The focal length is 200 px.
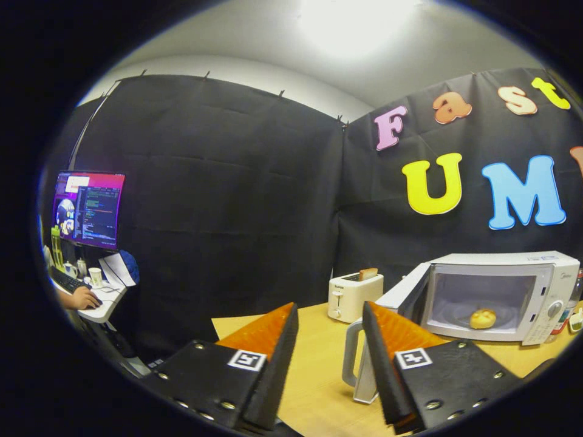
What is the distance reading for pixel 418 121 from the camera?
0.803 m

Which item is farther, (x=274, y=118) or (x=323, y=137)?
(x=323, y=137)

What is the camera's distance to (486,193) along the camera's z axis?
47.4 cm

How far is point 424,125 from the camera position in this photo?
0.767m

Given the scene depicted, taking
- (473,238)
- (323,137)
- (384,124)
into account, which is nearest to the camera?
(473,238)

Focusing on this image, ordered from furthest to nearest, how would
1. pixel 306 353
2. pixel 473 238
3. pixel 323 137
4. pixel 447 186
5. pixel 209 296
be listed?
1. pixel 323 137
2. pixel 209 296
3. pixel 447 186
4. pixel 473 238
5. pixel 306 353

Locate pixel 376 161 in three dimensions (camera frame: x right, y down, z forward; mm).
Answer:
(477, -385, 1032)

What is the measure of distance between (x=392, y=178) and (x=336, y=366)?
970mm

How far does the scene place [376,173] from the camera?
3.353 ft

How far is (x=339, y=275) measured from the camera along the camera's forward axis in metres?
1.128

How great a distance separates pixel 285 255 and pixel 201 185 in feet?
1.924

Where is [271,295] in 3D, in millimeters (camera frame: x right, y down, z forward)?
(-118, 452, 965)

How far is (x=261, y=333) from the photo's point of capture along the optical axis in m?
0.097

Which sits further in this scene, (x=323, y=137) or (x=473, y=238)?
(x=323, y=137)

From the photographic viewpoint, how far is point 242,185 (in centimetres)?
97.6

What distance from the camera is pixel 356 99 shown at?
7.197 feet

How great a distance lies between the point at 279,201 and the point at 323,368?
0.891 metres

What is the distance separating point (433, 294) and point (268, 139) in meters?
1.132

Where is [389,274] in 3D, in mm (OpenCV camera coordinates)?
(466, 315, 843)

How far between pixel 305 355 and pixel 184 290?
0.682m

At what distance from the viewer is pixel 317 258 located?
109.0 cm

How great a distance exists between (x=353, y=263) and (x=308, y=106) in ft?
4.223

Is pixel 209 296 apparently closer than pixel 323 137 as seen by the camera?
Yes
